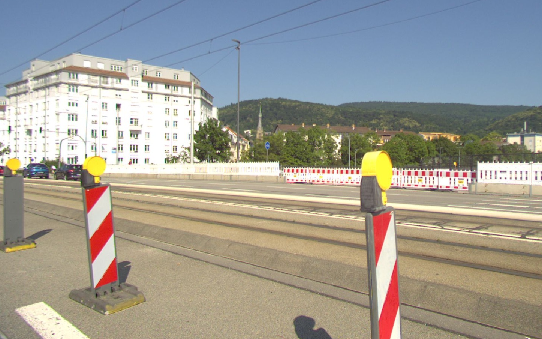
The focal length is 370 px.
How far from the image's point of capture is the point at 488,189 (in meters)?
16.6

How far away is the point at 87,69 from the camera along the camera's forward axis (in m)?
80.4

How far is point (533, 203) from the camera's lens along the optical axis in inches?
498

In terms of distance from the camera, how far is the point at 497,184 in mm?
16364

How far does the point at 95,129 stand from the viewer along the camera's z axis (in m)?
78.9

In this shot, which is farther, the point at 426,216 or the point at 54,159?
the point at 54,159

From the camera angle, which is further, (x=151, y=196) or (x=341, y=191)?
(x=341, y=191)

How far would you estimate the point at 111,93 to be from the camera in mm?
80374

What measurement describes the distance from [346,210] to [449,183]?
45.9ft

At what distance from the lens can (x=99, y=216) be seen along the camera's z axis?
8943 millimetres

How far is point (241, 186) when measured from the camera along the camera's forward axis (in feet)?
80.1

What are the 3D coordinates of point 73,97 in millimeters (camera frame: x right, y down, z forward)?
(-39326, -14032, 76553)

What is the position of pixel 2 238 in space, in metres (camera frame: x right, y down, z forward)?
(-5.03, 1.25, 7.42)

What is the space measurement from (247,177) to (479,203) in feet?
59.9

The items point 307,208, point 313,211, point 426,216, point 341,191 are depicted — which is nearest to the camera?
point 426,216

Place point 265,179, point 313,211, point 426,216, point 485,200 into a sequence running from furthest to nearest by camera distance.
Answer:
point 265,179 → point 485,200 → point 313,211 → point 426,216

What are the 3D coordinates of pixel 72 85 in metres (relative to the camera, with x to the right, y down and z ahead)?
(-39.22, -16.33, 76.14)

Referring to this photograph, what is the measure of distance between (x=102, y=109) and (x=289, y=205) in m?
78.4

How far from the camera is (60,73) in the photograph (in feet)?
248

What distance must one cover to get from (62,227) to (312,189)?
13.8 metres

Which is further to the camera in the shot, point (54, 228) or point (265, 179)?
point (265, 179)

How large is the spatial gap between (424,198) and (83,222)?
1175 cm

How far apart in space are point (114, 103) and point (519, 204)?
8132 centimetres
